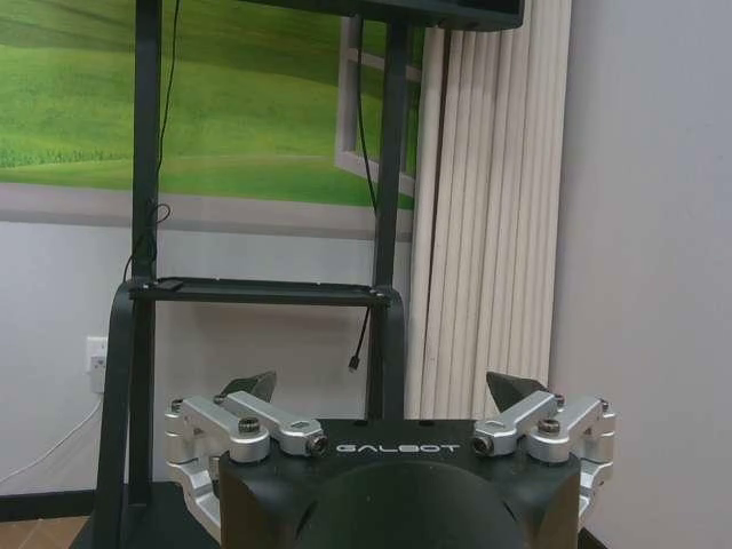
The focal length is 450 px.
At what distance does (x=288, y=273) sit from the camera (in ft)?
3.668

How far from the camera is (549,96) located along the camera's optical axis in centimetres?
106.0

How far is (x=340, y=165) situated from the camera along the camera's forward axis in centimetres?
111.4

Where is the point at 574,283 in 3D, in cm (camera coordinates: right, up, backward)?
(51.9, -0.9, -108.5)

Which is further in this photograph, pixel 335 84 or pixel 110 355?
pixel 335 84

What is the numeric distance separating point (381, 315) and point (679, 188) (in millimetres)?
635

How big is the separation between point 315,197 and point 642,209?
2.359ft

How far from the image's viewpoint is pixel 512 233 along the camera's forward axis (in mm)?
1078

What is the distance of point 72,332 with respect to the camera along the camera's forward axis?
3.334 ft

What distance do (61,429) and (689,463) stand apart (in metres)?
1.308

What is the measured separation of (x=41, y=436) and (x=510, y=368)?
44.07 inches

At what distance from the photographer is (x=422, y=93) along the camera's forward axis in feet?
3.416

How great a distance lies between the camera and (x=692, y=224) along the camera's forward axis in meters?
0.805

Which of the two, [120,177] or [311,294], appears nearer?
[311,294]

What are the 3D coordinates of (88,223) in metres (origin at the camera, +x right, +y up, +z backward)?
(-0.613, 0.126, -1.000)

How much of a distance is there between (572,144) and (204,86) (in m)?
0.895

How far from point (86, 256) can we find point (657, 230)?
121.2cm

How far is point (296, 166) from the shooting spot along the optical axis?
1090mm

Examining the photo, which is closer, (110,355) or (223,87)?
(110,355)

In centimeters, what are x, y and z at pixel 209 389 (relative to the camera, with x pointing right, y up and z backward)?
(-37.4, -27.2, -110.5)

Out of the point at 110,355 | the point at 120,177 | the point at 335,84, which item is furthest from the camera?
the point at 335,84

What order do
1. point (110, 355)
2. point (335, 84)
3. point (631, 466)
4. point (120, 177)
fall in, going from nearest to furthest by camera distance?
point (110, 355) → point (631, 466) → point (120, 177) → point (335, 84)

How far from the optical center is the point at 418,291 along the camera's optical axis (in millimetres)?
1061
